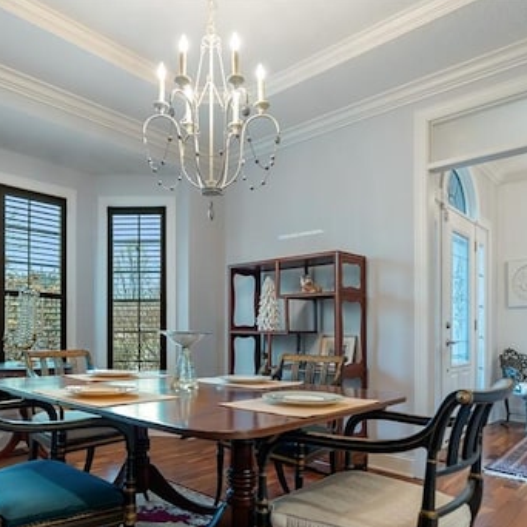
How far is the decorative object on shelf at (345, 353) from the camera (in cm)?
348.8
